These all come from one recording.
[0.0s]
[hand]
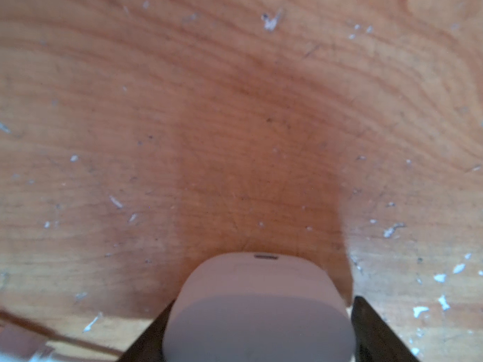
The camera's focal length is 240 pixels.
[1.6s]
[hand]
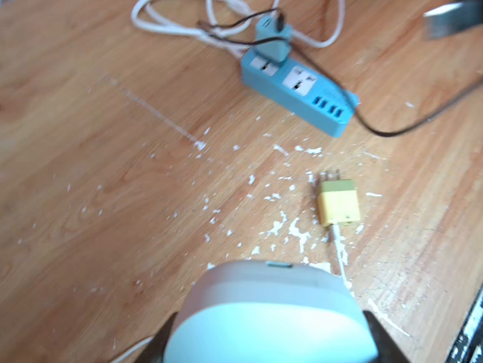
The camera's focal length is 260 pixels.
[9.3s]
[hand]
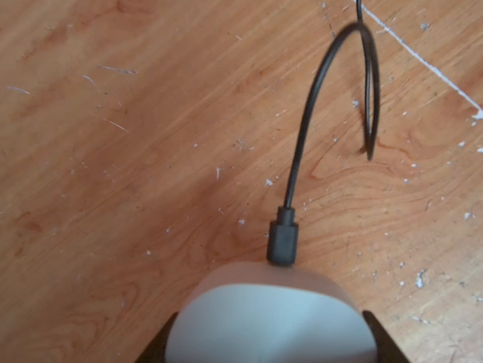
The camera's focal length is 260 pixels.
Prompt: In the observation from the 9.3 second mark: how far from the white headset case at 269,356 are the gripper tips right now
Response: 2.7 centimetres.

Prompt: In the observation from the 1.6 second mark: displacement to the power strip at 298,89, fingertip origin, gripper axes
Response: 3.4 centimetres to the right, 2.8 centimetres up and 28.5 centimetres forward to get there.

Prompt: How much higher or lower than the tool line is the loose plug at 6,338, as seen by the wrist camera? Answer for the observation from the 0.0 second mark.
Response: Shift 0.3 centimetres down to line up.

